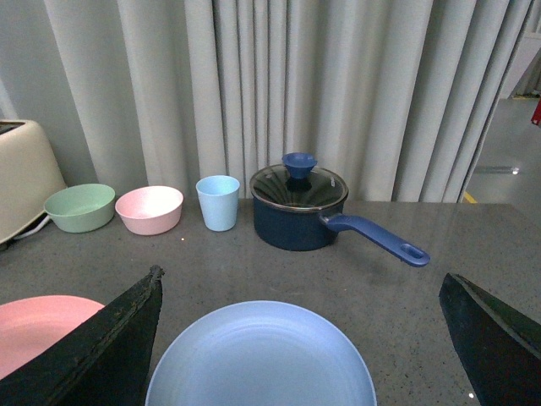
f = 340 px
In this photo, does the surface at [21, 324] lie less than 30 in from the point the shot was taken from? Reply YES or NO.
YES.
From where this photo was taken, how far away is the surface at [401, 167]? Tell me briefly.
Close to 28.5 in.
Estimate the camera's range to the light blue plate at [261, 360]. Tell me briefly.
Somewhere near 15.2 in.
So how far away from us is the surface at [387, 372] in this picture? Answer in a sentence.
The depth is 15.0 in.
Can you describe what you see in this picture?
I see a grey tabletop with pink and light blue plates, a green bowl, a pink bowl, a light blue cup, a dark blue lidded pot and part of a cream-coloured appliance, with pale curtains behind and my dark gripper fingers at the edges.
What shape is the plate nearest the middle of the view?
It is round.
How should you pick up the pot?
Grip it by its long handle and keep it level so the lid doesn't slide off.
